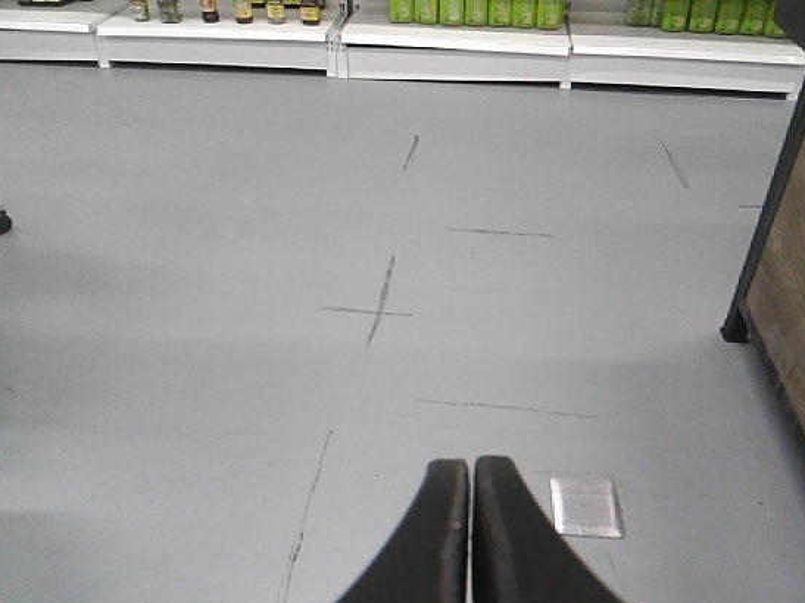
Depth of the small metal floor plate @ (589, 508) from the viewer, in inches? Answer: 48.3 inches
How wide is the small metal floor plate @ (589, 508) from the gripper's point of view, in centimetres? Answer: 11.5 centimetres
